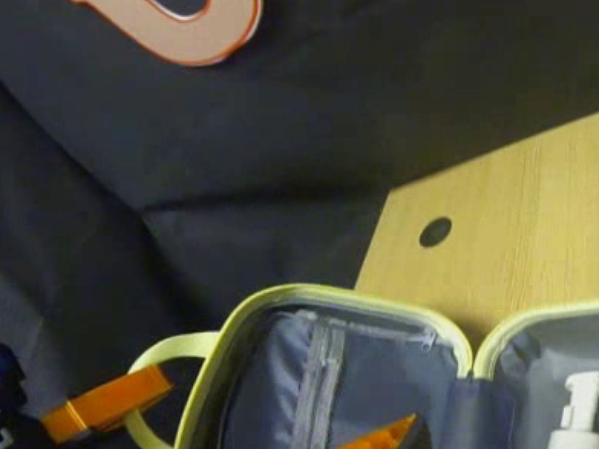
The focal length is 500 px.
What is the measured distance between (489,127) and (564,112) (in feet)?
0.328

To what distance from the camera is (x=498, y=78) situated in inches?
20.04

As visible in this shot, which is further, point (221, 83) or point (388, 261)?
point (388, 261)

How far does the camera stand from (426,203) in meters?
0.709

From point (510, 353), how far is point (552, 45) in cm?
36.6

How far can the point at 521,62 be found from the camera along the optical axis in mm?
478

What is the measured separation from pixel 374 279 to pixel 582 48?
44.3cm

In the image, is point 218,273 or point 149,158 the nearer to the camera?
point 149,158

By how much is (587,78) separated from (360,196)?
0.404 metres

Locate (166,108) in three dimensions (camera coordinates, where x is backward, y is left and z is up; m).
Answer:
(-0.674, 0.204, 0.176)

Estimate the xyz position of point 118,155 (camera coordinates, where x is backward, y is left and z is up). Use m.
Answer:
(-0.791, 0.320, 0.120)

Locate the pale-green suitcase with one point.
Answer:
[270,400]

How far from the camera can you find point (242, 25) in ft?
1.715

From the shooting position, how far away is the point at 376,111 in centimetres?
60.2

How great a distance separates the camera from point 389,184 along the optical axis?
2.408 feet

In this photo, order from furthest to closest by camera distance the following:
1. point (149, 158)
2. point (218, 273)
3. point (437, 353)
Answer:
point (218, 273)
point (149, 158)
point (437, 353)

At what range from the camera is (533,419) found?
0.353 meters

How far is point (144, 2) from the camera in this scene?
1.705ft
